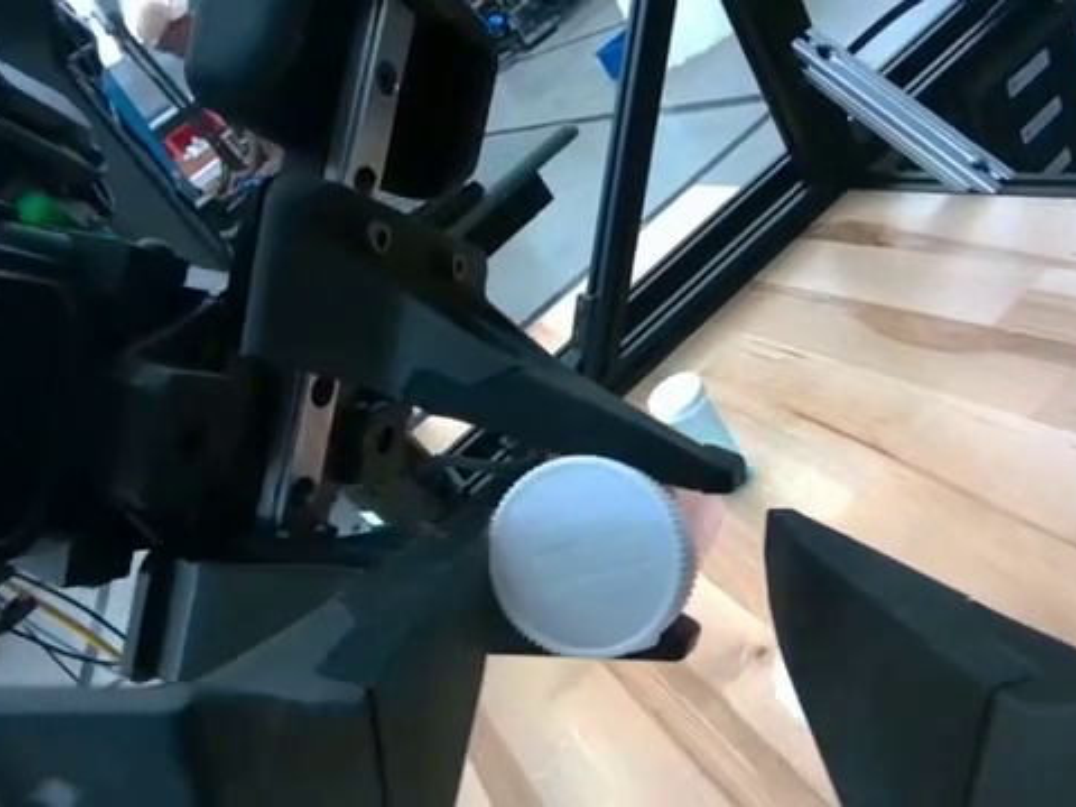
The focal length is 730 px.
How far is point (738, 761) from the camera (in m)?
0.253
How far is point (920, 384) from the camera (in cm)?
33.2
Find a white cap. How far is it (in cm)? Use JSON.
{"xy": [590, 557], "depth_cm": 8.9}
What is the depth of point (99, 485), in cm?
11.7
